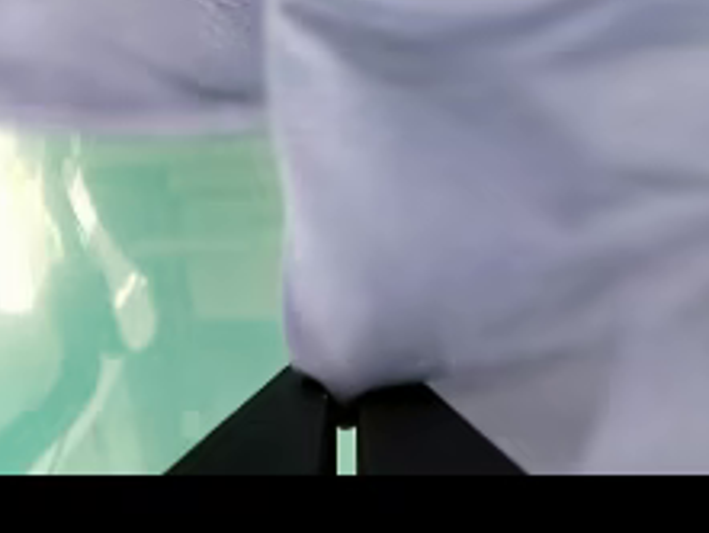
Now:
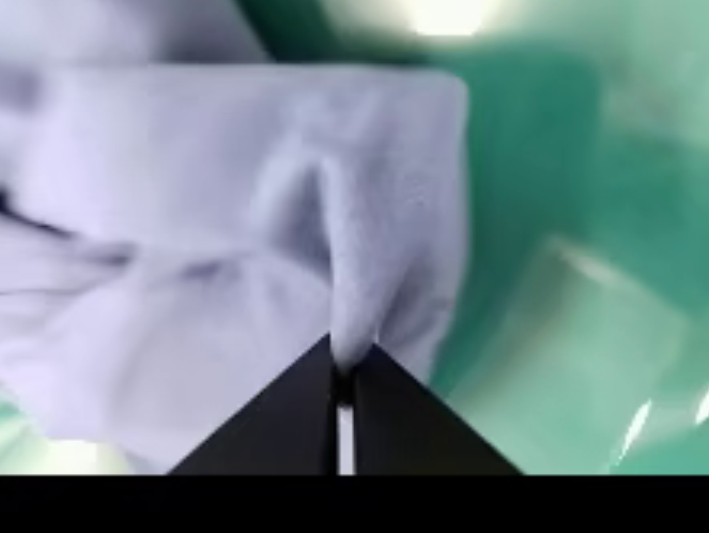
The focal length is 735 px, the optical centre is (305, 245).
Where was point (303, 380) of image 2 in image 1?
on the gripper
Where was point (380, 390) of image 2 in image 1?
on the gripper
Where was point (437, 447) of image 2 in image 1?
on the gripper
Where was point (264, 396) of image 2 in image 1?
on the gripper
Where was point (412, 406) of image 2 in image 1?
on the gripper
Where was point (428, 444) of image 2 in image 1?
on the gripper
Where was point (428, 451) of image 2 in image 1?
on the gripper
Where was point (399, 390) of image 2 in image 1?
on the gripper
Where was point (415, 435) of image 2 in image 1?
on the gripper
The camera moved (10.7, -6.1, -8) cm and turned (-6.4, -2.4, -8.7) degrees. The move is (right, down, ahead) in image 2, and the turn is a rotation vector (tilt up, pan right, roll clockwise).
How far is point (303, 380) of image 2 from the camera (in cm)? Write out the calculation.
In image 1: it moves with the camera, so can't triangulate
Depth ≈ 13.7 cm
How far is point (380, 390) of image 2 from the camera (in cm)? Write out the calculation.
In image 1: it moves with the camera, so can't triangulate
Depth ≈ 13.2 cm
